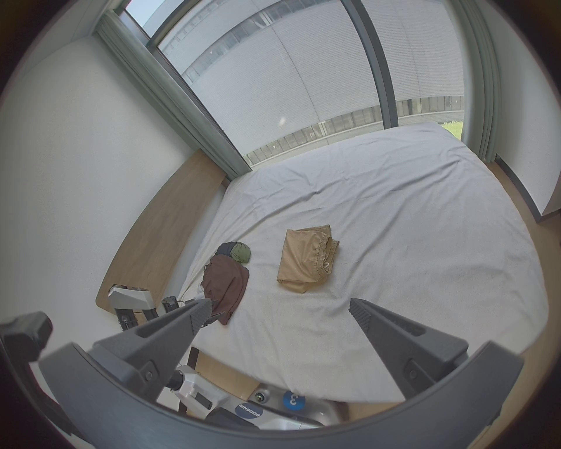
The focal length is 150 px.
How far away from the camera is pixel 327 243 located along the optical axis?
0.551 metres

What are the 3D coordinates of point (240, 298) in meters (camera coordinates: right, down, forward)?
(-0.186, 0.346, 0.658)

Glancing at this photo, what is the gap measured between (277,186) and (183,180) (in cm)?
79.4

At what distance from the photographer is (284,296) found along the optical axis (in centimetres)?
57.3

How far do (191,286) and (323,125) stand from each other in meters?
1.573

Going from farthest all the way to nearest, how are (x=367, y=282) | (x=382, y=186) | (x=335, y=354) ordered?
(x=382, y=186) → (x=367, y=282) → (x=335, y=354)

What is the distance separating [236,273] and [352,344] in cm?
58.3

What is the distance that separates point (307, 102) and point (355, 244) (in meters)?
1.124

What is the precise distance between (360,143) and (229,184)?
127.5 centimetres

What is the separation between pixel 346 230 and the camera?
1.988ft

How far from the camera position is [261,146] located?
1.348 meters

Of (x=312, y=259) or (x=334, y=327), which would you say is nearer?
(x=334, y=327)

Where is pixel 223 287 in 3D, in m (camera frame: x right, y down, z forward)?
(-0.279, 0.308, 0.691)

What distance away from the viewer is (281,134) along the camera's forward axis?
4.033ft

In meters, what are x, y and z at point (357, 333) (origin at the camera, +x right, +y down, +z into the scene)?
(0.238, 0.335, 0.374)

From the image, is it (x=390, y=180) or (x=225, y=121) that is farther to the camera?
(x=225, y=121)

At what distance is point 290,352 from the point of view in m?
0.427

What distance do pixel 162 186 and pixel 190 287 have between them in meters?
0.767

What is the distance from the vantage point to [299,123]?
1133mm

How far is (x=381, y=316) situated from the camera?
6.4 centimetres

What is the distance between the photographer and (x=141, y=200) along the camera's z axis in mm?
844

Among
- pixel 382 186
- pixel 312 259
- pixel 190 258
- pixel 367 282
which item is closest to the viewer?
pixel 367 282

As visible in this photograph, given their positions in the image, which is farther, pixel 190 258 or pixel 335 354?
pixel 190 258
